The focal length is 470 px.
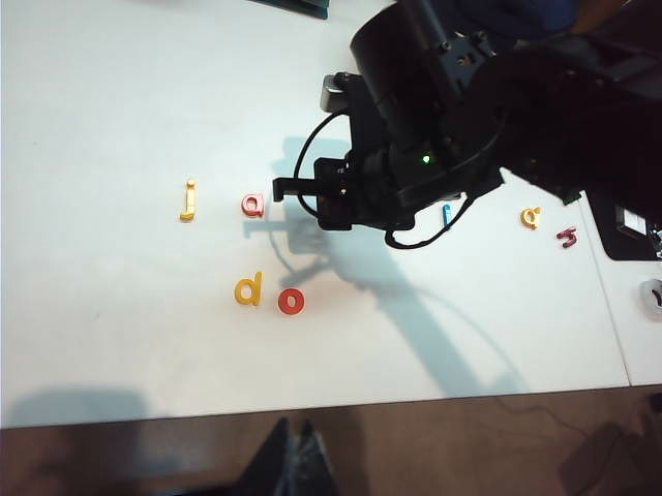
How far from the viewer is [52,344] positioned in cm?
36.9

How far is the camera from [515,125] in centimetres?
21.5

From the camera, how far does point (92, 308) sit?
388 millimetres

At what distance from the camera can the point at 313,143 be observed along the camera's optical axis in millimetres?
524

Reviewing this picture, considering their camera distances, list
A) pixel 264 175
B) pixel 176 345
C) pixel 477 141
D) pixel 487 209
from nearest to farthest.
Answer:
pixel 477 141 < pixel 176 345 < pixel 264 175 < pixel 487 209

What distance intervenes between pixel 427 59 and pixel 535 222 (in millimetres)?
397

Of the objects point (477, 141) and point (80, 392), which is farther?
point (80, 392)

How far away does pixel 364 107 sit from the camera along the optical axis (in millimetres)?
354

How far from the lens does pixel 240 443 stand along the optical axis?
2.876 ft

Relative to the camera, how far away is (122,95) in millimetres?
466

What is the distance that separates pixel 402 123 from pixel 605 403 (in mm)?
1181

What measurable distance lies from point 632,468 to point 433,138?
125.7 centimetres

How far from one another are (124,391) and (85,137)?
0.234 m

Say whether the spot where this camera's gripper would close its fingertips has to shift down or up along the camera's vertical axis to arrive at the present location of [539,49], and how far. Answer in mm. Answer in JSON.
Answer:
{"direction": "up", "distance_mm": 122}

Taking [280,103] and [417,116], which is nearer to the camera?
[417,116]

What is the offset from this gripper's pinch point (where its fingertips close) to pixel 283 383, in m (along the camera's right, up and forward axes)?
(-0.040, -0.082, 0.323)

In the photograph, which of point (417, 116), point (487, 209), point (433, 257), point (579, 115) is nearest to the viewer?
point (579, 115)

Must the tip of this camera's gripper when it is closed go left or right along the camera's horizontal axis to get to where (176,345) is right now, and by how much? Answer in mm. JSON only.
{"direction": "left", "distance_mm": 129}

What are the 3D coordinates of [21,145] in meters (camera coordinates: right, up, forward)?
(-0.281, 0.092, 0.416)

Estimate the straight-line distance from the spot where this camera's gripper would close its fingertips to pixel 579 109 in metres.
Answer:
0.172

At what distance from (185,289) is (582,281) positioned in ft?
1.549

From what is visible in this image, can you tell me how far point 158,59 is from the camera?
19.47 inches

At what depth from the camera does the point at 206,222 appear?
1.467 feet

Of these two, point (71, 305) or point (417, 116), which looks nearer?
point (417, 116)

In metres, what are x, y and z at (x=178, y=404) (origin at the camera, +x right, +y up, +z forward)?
(-0.131, -0.127, 0.384)

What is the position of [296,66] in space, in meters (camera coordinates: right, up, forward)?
(-0.051, 0.215, 0.555)

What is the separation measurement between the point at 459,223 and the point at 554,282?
140mm
